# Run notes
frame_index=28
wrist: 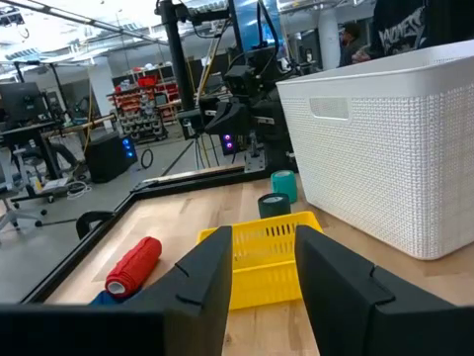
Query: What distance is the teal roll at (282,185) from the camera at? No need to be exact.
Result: 0.6 m.
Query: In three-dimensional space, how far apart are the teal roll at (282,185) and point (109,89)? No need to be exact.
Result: 5.1 m.
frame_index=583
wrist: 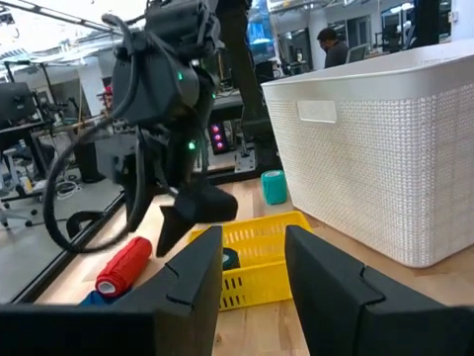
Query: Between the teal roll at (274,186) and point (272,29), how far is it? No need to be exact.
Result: 4.5 m.
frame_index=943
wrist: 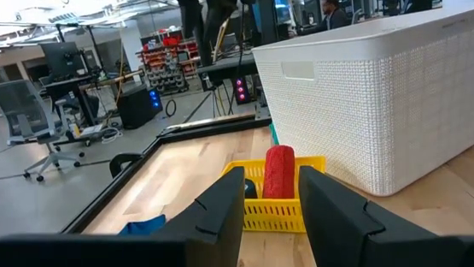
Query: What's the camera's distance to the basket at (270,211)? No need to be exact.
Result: 0.3 m.
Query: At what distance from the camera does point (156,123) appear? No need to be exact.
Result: 4.5 m.
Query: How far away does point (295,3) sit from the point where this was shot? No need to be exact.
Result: 4.8 m.
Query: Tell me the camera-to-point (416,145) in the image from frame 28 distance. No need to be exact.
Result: 0.3 m.
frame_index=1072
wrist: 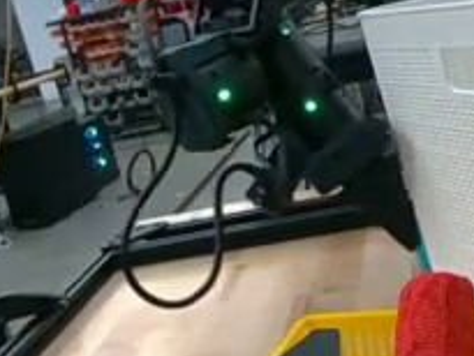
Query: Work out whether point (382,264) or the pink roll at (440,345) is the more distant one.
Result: Point (382,264).
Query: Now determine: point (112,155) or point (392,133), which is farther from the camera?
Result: Point (112,155).
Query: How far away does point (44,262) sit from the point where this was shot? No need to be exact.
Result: 4.0 m.
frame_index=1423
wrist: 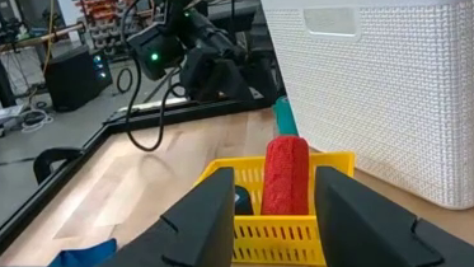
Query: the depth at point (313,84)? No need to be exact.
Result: 0.5 m.
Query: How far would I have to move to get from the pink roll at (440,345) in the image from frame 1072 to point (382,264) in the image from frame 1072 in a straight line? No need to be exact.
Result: 0.3 m.
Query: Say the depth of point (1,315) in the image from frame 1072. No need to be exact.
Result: 0.7 m.
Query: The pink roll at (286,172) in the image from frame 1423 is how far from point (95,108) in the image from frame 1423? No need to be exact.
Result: 4.2 m.
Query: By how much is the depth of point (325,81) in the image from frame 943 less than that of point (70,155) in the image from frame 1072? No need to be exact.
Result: 4.5 m.
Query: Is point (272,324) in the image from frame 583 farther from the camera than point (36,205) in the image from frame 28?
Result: Nope.
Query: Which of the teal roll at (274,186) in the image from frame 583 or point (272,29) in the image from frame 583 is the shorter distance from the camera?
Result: The teal roll at (274,186) in the image from frame 583.
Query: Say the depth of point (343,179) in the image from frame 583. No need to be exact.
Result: 0.4 m.
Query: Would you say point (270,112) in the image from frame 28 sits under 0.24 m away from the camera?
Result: Nope.
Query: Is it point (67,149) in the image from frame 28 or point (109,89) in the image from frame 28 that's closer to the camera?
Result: Point (67,149) in the image from frame 28.
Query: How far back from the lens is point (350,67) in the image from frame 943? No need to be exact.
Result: 0.3 m.
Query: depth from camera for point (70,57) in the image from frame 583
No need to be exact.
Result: 4.9 m.
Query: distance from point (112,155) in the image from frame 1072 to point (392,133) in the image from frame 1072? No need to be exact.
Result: 4.7 m.
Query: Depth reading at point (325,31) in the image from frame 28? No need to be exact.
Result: 4.7 m.
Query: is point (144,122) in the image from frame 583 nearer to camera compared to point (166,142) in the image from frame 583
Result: Yep.
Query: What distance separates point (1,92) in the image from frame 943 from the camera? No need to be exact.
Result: 2.8 m.
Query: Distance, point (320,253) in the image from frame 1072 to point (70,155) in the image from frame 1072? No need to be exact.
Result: 4.2 m.
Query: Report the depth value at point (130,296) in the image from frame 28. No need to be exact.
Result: 0.4 m.
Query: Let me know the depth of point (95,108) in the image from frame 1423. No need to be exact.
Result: 4.3 m.
